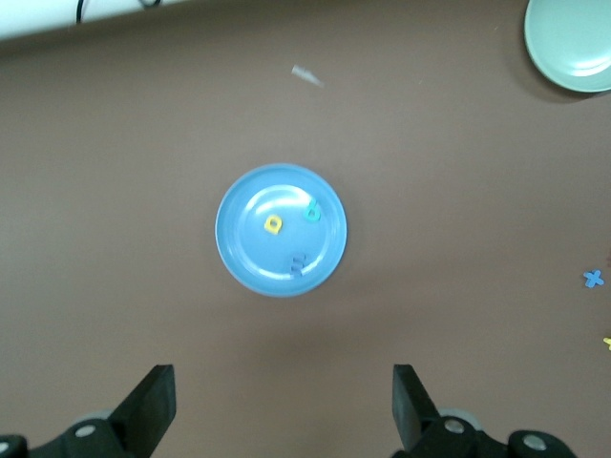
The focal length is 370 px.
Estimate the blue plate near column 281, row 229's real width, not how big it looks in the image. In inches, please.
7.7 in
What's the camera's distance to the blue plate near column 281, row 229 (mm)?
574 mm
